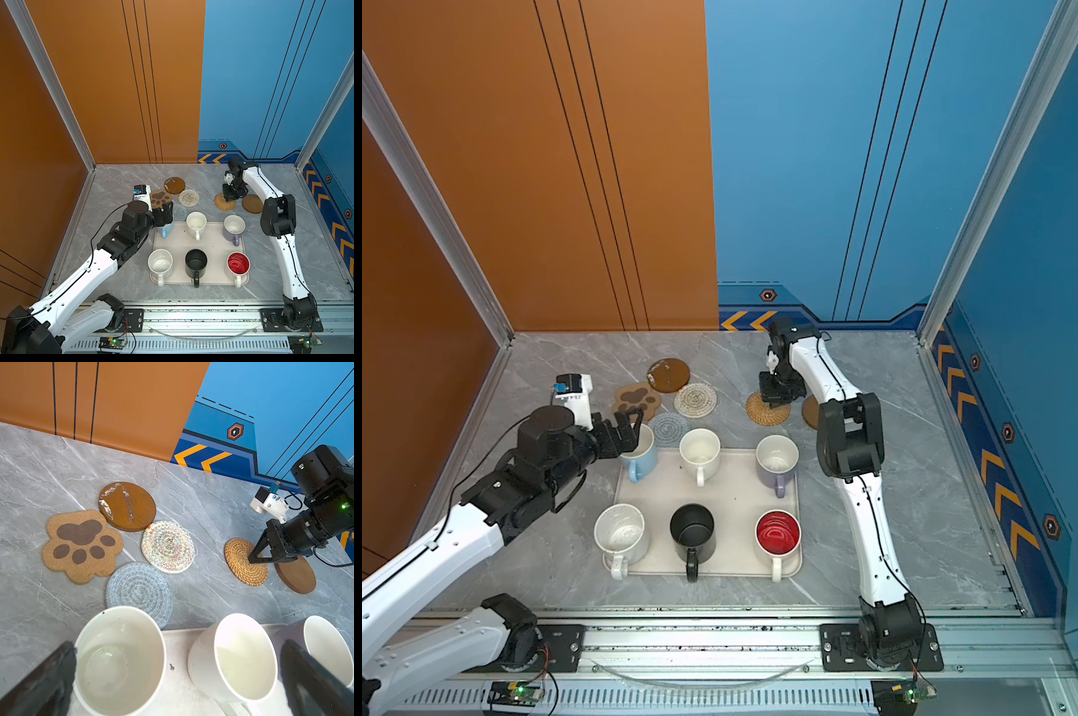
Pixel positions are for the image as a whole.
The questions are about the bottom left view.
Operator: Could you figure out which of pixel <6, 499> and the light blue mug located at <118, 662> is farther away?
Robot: pixel <6, 499>
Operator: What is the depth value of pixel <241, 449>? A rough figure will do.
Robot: 59 cm
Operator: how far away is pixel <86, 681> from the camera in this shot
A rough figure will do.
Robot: 26 cm
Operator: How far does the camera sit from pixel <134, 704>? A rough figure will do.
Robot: 19 cm
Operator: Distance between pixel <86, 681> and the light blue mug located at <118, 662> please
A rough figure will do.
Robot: 4 cm
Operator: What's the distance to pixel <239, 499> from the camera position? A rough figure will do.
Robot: 59 cm
